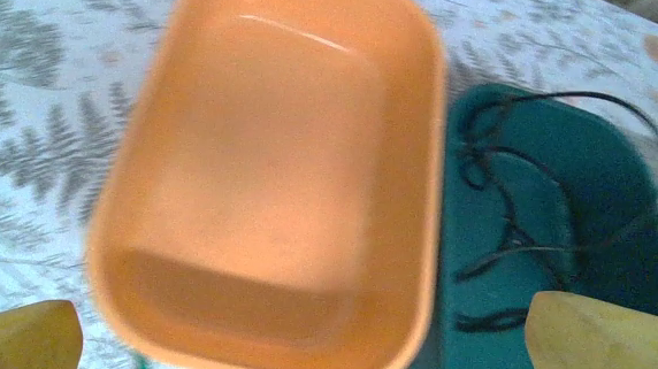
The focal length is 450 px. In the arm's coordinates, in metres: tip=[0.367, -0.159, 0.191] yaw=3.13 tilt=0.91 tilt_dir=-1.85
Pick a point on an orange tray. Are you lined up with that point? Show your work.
Orange tray: pixel (266, 167)
Where the gripper would land if lowered vertically: (206, 338)
Gap right in the picture ≈ 0.035 m
Gap up in the picture ≈ 0.103 m
Picture right, in the arm's axes = (cos(yaw), sin(yaw)) = (cos(3.13), sin(3.13)) = (-1.000, 0.012)
Picture up, in the arm's axes = (-sin(yaw), cos(yaw)) = (-0.012, -1.000)
Move = gap right * picture right + gap up * picture up = 0.035 * (-1.000, 0.012) + 0.103 * (-0.012, -1.000) = (-0.036, -0.103) m
Target = tip + move = (0.367, -0.159) + (-0.036, -0.103) = (0.331, -0.262) m
Distance to move = sqrt((-0.036)^2 + (-0.103)^2) = 0.109 m
Lined up (within 0.02 m)? 0.109 >= 0.02, so no
